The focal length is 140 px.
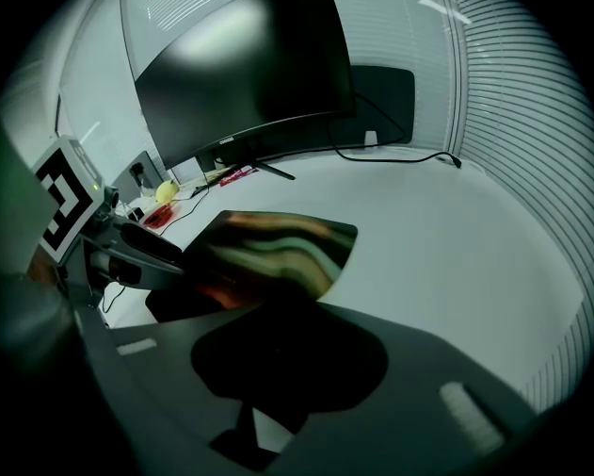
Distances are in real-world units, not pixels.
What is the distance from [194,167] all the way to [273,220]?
0.62 metres

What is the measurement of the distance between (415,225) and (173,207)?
572 millimetres

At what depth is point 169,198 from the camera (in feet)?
1.21

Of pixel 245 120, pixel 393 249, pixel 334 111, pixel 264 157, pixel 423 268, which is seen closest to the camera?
pixel 423 268

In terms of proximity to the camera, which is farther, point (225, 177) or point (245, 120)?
point (225, 177)

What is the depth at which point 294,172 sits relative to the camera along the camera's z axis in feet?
1.07

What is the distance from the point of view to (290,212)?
0.689 feet

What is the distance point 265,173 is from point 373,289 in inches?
14.12

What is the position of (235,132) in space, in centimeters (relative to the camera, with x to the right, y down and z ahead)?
(-15.1, -26.0, 28.7)

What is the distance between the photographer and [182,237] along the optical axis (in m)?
0.23

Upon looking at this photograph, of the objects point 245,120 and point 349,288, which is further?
point 245,120

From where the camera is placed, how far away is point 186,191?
1.215 feet

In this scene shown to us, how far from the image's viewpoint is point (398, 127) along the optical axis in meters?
0.32

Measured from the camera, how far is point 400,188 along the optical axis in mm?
206

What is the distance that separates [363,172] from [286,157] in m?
0.27

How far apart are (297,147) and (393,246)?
1.445 feet

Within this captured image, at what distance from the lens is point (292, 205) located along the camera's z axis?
8.78 inches

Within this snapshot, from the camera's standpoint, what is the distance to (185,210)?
31.1cm

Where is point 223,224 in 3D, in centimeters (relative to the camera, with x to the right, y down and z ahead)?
(-12.3, -2.2, 22.2)

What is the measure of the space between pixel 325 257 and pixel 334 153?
37.7 centimetres

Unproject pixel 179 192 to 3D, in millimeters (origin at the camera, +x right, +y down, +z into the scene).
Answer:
(-389, -147, 379)

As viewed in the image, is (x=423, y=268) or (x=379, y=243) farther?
(x=379, y=243)

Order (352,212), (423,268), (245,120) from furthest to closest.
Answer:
(245,120), (352,212), (423,268)
